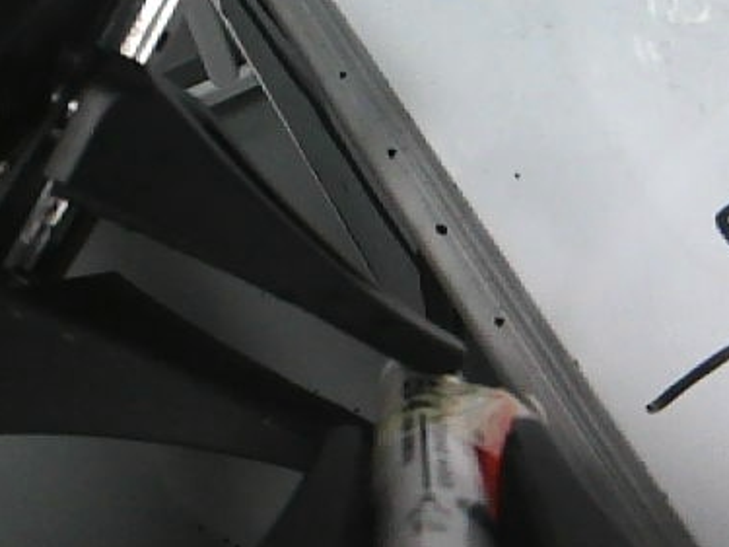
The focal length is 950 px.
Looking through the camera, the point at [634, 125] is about 22.8 centimeters away.
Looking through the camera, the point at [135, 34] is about 15.8 centimeters away.
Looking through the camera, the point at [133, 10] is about 15.8 centimeters away.
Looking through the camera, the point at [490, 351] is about 25.0 centimeters away.
